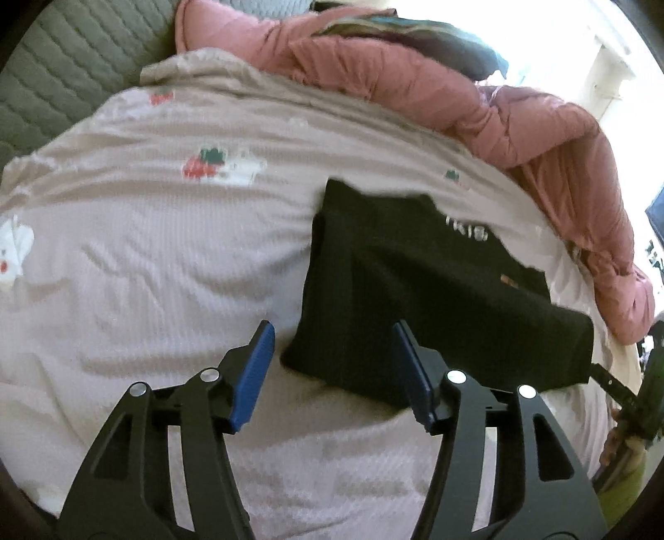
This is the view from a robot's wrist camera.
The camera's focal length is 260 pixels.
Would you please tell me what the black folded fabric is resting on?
The black folded fabric is resting on the pale bed sheet.
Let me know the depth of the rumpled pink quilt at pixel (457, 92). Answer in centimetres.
Maybe 42.9 centimetres.
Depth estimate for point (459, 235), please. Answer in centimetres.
It's about 31.9 centimetres away.
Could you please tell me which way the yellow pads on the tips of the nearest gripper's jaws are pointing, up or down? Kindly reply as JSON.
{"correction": "The pads on the jaw tips are blue, not yellow.", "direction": "up"}
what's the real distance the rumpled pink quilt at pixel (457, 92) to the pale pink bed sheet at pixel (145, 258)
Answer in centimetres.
It comes to 63.4 centimetres.
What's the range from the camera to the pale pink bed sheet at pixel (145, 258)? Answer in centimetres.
Close to 16.3 centimetres.
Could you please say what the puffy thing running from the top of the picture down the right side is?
It is a bunched-up pink quilt.
